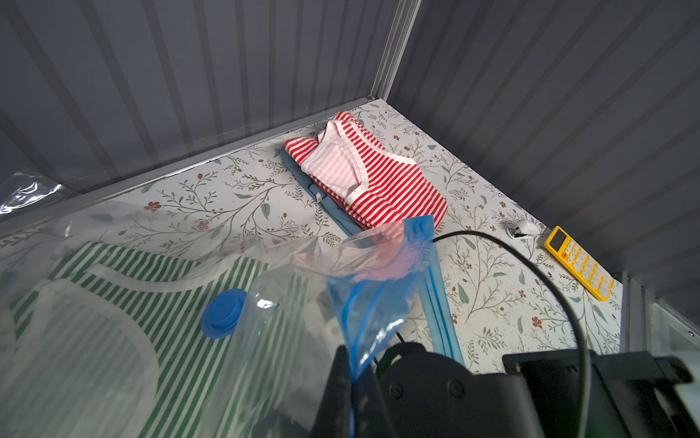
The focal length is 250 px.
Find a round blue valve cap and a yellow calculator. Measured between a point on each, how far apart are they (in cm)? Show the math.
Round blue valve cap: pixel (217, 323), depth ≈ 25.4 cm
Yellow calculator: pixel (577, 260), depth ≈ 50.0 cm
Difference in the image plane ≈ 60.2 cm
Depth difference = 50.0 - 25.4 = 24.6 cm
Straight-line distance = sqrt(difference in the image plane^2 + depth difference^2) = sqrt(60.2^2 + 24.6^2) = 65.0 cm
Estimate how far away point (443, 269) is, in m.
0.420
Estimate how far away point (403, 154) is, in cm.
57.9
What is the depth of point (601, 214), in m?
0.521
